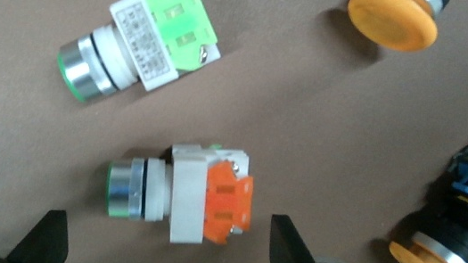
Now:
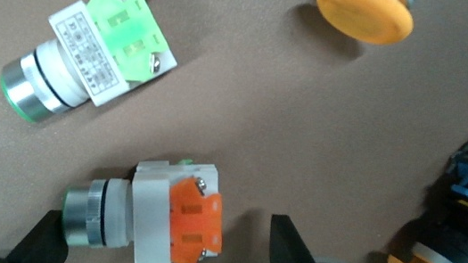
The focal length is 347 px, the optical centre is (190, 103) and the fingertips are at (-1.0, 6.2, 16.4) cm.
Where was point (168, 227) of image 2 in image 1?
[204, 204]
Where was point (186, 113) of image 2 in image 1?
[220, 102]
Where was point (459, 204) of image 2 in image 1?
[458, 200]
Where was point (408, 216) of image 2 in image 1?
[410, 208]
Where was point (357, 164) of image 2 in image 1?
[369, 159]
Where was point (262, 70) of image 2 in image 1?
[291, 67]
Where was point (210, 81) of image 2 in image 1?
[244, 74]
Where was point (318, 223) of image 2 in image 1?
[329, 210]
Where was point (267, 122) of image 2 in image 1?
[292, 115]
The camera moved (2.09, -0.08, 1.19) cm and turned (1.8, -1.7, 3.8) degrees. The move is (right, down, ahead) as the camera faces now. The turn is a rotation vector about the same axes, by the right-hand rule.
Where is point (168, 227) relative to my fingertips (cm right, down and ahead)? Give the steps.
Match in image 1: (204, 204)
Lens distortion: small
With the camera's turn undone = (204, 204) rotated by (-1.8, 1.7, -3.8) degrees = (222, 215)
Parallax in x = 222 - 168 = 54 px
Pixels from centre = 222 - 190 = 32 px
Depth = (focal length · move right - pixels from centre · move ahead) / parallax = (347 · 2.09 - 32 · 1.19) / 54 = (725.23 - 38.08) / 54 = 687.15 / 54 = 12.7 cm
Right of the camera = (x - centre x) · depth / focal length = (168 - 190) · 12.7 / 347 = -0.8 cm
Down from the camera = (y - centre y) · depth / focal length = (227 - 103) · 12.7 / 347 = 4.5 cm
Offset = (right, down, depth) - fingertips = (-0.8, 4.5, 12.7) - (-1.0, 6.2, 16.4) = (0.2, -1.7, -3.7) cm
Between the fingers? no
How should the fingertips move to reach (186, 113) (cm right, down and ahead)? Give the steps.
Match in image 1: (220, 102)
Lens distortion: small
With the camera's turn undone = (220, 102) rotated by (-1.8, 1.7, -3.8) degrees = (231, 111)
Parallax in x = 231 - 186 = 45 px
Pixels from centre = 231 - 190 = 41 px
Depth = (focal length · move right - pixels from centre · move ahead) / parallax = (347 · 2.09 - 41 · 1.19) / 45 = (725.23 - 48.79) / 45 = 676.44 / 45 = 15.0 cm
Right of the camera = (x - centre x) · depth / focal length = (186 - 190) · 15.0 / 347 = -0.2 cm
Down from the camera = (y - centre y) · depth / focal length = (113 - 103) · 15.0 / 347 = 0.4 cm
Offset = (right, down, depth) - fingertips = (-0.2, 0.4, 15.0) - (-1.0, 6.2, 16.4) = (0.8, -5.8, -1.4) cm
Between the fingers? no
